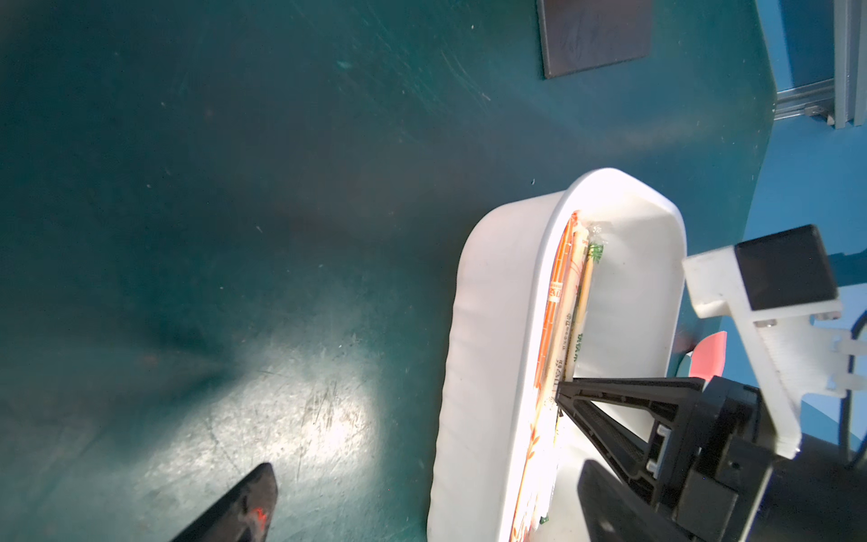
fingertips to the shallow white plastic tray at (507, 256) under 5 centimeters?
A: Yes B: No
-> B
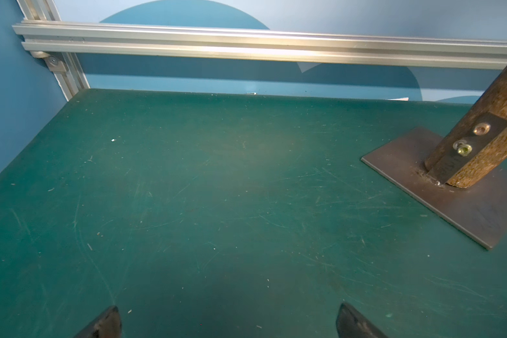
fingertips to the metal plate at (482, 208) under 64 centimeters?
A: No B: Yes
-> B
